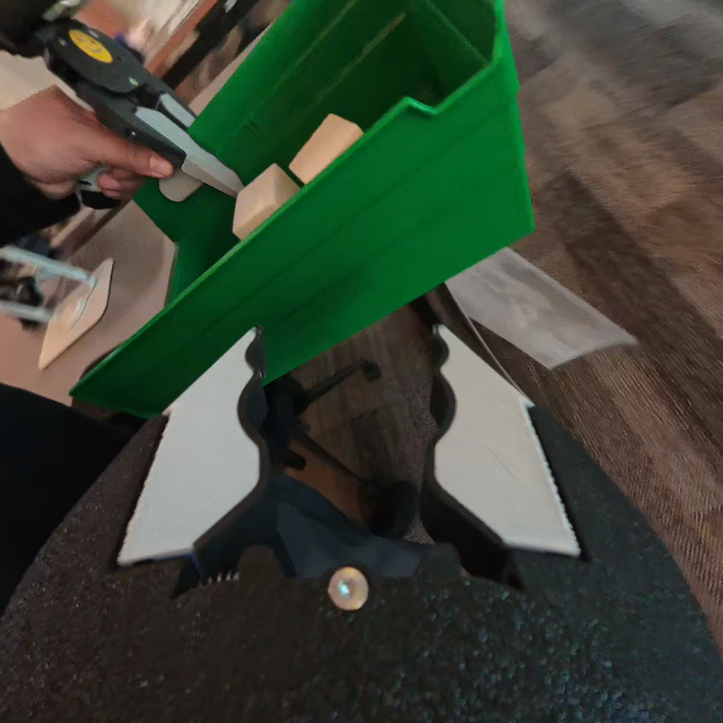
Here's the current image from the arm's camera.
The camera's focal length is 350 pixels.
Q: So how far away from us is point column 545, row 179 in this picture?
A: 1.196 m
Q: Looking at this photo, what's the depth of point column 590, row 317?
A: 0.431 m
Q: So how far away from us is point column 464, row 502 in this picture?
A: 0.069 m
